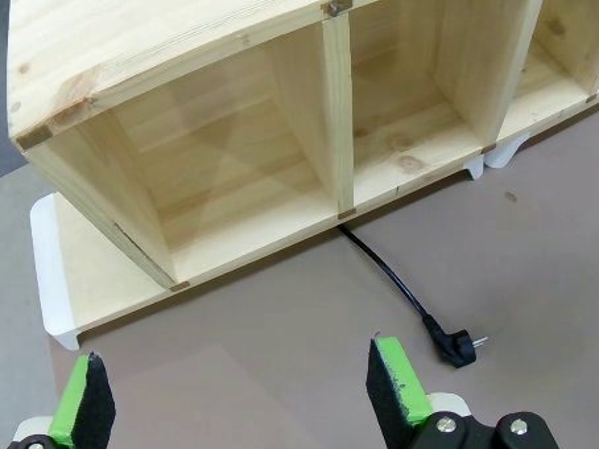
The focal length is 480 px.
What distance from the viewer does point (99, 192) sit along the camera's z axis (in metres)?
0.331

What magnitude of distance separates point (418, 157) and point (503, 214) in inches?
5.38

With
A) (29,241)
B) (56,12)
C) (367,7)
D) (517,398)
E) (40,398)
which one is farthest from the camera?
(29,241)

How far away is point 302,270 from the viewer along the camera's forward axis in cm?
54.8

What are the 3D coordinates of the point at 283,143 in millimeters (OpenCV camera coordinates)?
(-19, -94, 548)

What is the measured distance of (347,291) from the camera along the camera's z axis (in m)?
0.531

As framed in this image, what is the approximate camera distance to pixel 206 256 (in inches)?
19.44

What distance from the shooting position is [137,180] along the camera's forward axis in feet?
1.587

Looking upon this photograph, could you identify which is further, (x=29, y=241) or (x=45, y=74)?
(x=29, y=241)

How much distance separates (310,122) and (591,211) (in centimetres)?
38.8

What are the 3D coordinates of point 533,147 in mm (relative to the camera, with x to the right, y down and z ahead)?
(316, -101, 586)

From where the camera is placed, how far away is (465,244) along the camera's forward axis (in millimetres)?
540

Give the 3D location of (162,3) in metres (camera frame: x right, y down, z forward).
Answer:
(-0.088, -0.145, 0.282)

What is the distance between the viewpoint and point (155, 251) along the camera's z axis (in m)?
0.430

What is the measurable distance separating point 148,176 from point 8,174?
1374mm

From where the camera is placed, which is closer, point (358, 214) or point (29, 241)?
point (358, 214)

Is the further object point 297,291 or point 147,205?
point 297,291

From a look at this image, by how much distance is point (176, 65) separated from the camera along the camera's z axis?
10.35 inches

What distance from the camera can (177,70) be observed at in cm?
26.5

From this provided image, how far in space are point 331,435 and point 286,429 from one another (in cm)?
4.7

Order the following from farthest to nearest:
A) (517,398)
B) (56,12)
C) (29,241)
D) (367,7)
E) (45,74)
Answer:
(29,241)
(367,7)
(517,398)
(56,12)
(45,74)

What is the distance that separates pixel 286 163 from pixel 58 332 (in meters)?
0.326

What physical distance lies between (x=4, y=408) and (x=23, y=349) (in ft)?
0.663
